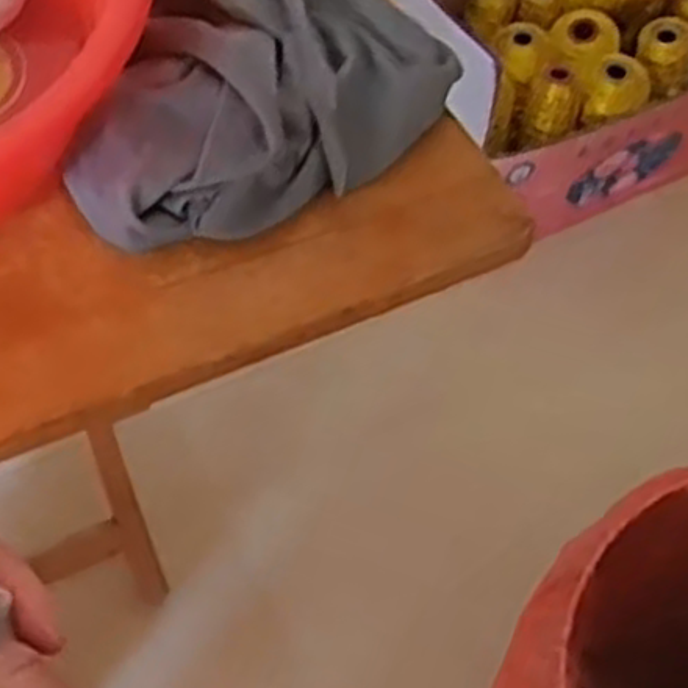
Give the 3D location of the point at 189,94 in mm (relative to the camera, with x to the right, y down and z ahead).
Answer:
(-65, -105, 458)

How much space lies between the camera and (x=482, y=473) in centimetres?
146.8

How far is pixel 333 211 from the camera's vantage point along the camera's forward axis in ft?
1.54

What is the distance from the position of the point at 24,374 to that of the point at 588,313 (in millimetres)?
1128

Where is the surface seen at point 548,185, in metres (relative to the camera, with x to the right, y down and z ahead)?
(0.195, -0.152, 1.077)

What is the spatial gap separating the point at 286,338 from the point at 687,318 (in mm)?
1039

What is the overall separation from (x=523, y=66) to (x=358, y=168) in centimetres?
65.3

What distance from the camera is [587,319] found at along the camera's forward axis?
57.02 inches

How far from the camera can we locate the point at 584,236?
1467mm

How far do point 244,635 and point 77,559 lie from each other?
0.17 metres

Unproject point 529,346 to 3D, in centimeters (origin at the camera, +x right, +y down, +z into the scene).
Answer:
(24.5, 0.4, 148.0)

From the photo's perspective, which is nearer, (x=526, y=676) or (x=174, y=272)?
(x=174, y=272)

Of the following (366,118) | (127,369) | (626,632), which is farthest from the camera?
(626,632)

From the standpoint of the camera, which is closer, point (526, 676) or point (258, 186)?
point (258, 186)

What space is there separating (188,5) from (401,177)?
126 mm

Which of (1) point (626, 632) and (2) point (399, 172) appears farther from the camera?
(1) point (626, 632)

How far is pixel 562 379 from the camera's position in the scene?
1453 millimetres

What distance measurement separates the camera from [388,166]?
1.574 ft

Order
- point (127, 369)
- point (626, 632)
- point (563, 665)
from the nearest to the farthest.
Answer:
1. point (127, 369)
2. point (563, 665)
3. point (626, 632)

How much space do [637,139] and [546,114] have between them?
108 millimetres

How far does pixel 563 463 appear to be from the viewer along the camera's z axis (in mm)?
1418

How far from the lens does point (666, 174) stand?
4.046 feet

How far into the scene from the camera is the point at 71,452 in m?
0.98
